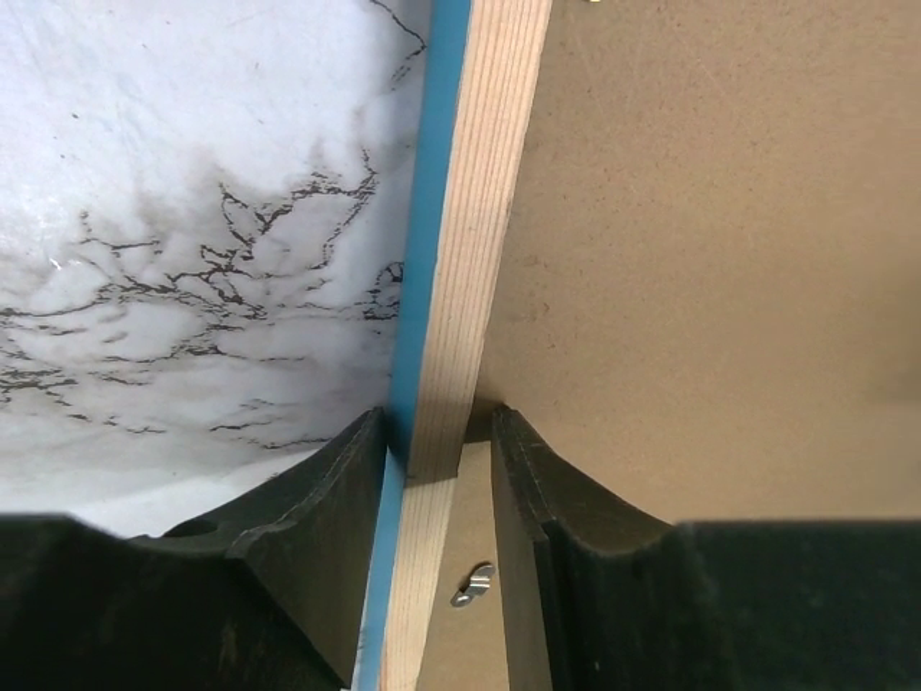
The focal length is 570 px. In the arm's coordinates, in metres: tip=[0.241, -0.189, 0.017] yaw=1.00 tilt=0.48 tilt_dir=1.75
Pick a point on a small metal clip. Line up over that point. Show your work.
Small metal clip: pixel (478, 582)
Where the gripper would land: (440, 423)
Error right in the image ≈ 0.014 m
Error up in the image ≈ -0.080 m
Image right, in the arm's axes = (cos(yaw), sin(yaw)) = (cos(1.00), sin(1.00)) = (0.540, 0.841)
Image up, in the arm's axes = (-sin(yaw), cos(yaw)) = (-0.841, 0.540)
Move = error right × image right + error up × image up = 0.014 × (0.540, 0.841) + (-0.080) × (-0.841, 0.540) = (0.075, -0.031) m
New position = tip + move = (0.241, -0.189) + (0.075, -0.031) = (0.316, -0.220) m
Distance to move = √(0.075² + (-0.031)²) = 0.081 m
Already lined up (within 0.02 m)? 0.081 ≥ 0.02, so no
